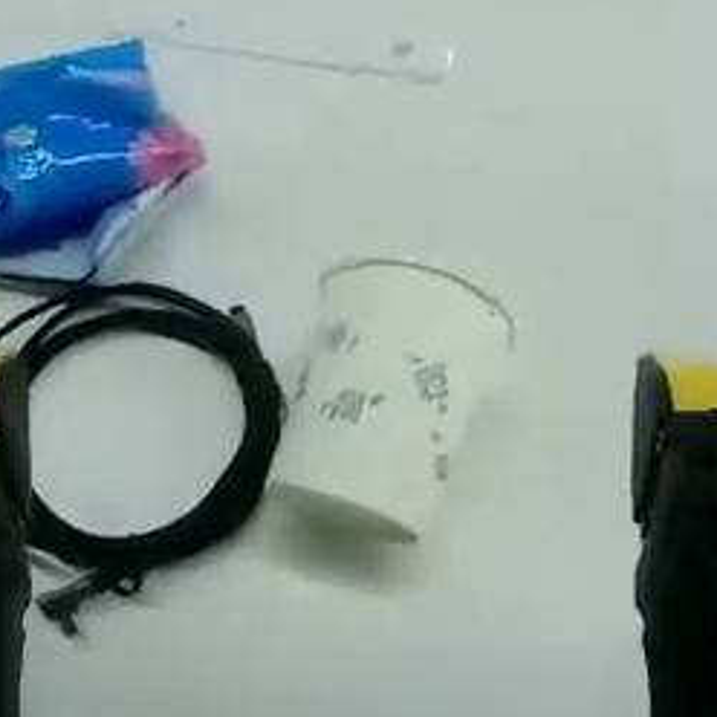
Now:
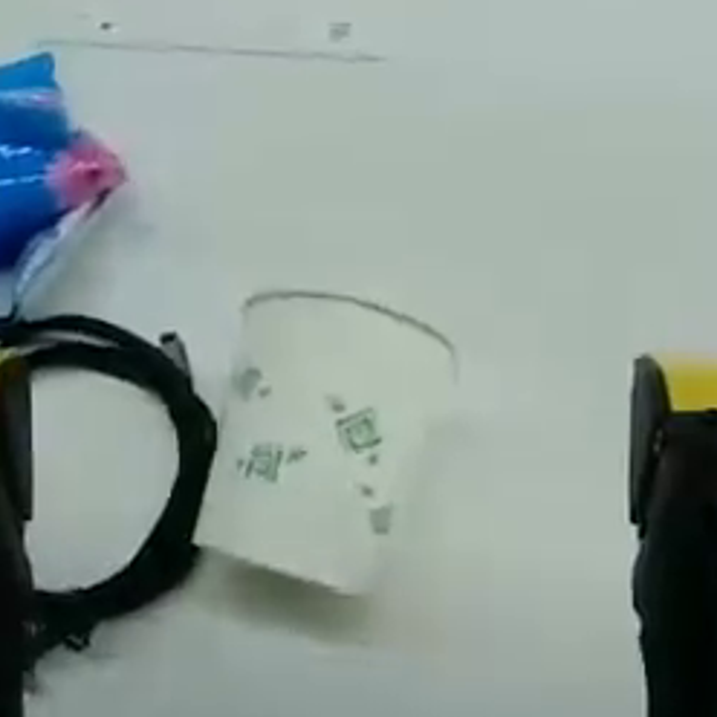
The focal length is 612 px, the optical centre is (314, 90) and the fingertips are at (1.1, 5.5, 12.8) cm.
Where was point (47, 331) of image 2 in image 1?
[116, 296]
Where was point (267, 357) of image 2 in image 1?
[355, 313]
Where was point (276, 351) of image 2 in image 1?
[363, 308]
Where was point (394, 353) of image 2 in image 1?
[464, 318]
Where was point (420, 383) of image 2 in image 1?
[482, 348]
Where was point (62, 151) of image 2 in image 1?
[145, 131]
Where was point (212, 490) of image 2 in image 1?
[291, 434]
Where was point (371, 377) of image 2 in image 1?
[443, 338]
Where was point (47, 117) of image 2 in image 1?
[136, 98]
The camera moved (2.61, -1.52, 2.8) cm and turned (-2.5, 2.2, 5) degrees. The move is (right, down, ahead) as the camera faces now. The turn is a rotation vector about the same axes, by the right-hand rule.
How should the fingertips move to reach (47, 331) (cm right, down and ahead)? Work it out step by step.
In image 1: (116, 296)
Lens distortion: too large to triangulate
Depth by eye: about 23.7 cm
Right of the camera: about -11.8 cm
Down from the camera: about 10.7 cm
From the fingertips = (right, down, depth) - fingertips = (-11.8, 10.7, 23.7) - (1.1, 5.5, 12.8) = (-12.9, 5.2, 10.9) cm
Between the fingers? no
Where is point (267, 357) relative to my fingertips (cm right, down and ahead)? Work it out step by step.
In image 1: (355, 313)
Lens distortion: too large to triangulate
Depth by eye: about 16.6 cm
Right of the camera: about -1.4 cm
Down from the camera: about 7.8 cm
From the fingertips = (right, down, depth) - fingertips = (-1.4, 7.8, 16.6) - (1.1, 5.5, 12.8) = (-2.5, 2.3, 3.8) cm
Between the fingers? no
